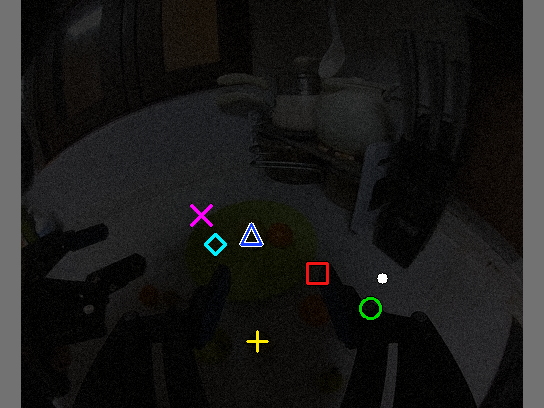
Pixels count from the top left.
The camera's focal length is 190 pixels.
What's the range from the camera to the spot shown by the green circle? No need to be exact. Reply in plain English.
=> Along the camera's viewing axis, the spot shown by the green circle is 7 cm out.
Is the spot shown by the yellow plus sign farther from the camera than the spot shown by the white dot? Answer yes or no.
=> No
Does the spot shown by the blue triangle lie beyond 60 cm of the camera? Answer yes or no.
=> No
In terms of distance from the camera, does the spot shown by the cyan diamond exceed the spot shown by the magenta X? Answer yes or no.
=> No
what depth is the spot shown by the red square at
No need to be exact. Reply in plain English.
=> The depth of the spot shown by the red square is 28 cm.
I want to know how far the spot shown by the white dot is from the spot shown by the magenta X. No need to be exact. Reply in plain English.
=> The straight-line distance between the spot shown by the white dot and the spot shown by the magenta X is 38 cm.
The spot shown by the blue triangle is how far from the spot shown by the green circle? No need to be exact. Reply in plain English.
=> The distance from the spot shown by the green circle to the spot shown by the blue triangle is 24 cm.
